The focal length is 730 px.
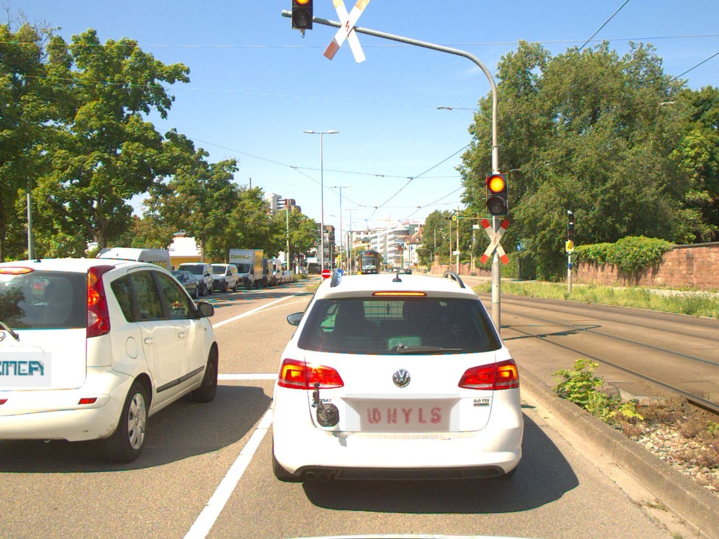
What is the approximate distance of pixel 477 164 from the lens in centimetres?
5843

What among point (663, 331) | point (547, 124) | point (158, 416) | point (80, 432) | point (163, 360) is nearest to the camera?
point (80, 432)

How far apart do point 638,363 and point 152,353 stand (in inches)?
271

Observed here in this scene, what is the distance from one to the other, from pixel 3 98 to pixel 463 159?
135ft

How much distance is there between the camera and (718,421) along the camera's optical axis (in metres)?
6.88

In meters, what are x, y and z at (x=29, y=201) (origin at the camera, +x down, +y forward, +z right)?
(-2.59, 29.18, -13.06)

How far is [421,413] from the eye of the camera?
14.9 ft

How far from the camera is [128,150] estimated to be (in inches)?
1258

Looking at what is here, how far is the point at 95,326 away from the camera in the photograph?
5353mm

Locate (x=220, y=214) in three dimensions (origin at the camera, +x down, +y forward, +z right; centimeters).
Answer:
(-388, 5373, -1023)

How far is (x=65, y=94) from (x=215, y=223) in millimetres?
28769

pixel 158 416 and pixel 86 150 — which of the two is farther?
pixel 86 150

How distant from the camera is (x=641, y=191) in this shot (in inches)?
1947

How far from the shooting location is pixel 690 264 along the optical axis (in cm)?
3250

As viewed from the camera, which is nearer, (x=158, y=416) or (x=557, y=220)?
(x=158, y=416)

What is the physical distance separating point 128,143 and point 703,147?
6171cm

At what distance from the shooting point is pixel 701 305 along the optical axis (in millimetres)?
18684

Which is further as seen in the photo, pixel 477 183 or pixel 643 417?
pixel 477 183

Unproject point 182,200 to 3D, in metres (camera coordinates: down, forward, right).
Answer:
(-4.15, 46.24, -11.18)

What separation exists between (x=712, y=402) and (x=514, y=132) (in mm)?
50857

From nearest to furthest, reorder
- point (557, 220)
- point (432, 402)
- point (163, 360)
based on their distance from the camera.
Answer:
1. point (432, 402)
2. point (163, 360)
3. point (557, 220)

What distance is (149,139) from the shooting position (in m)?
32.5

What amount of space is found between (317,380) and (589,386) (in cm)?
414
